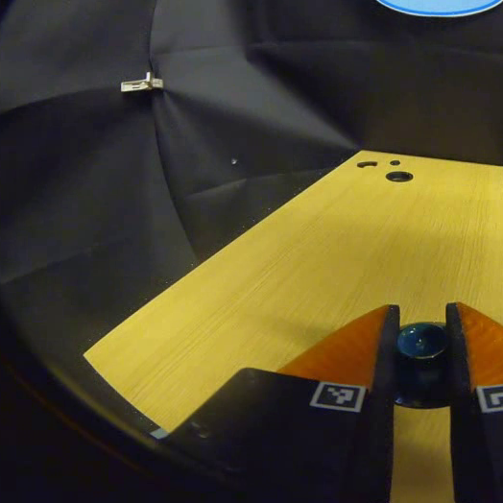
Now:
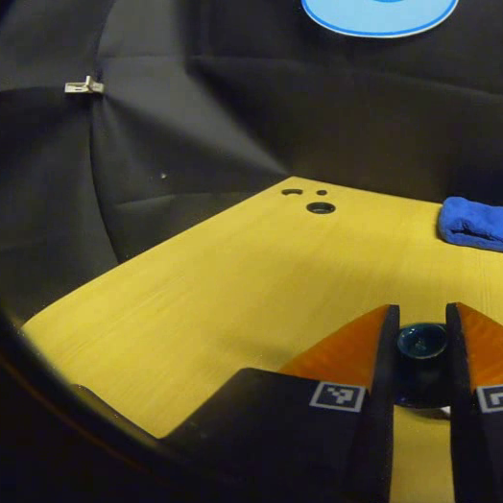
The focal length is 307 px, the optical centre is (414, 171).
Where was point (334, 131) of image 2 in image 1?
[406, 105]
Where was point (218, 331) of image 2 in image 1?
[343, 293]
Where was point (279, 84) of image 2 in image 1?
[349, 65]
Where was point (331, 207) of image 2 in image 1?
[408, 175]
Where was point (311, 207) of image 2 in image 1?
[390, 177]
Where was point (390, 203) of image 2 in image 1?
[463, 169]
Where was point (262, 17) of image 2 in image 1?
[323, 3]
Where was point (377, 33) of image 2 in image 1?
[444, 12]
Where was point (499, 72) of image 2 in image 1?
out of view
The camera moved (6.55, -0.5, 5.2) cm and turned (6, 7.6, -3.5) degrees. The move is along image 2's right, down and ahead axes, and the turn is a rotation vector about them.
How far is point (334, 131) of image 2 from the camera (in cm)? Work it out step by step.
In image 1: (406, 105)
Lens distortion: too large to triangulate
Depth ≈ 59.0 cm
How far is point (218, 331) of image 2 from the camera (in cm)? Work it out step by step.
In image 1: (343, 293)
Lens distortion: too large to triangulate
Depth ≈ 20.7 cm
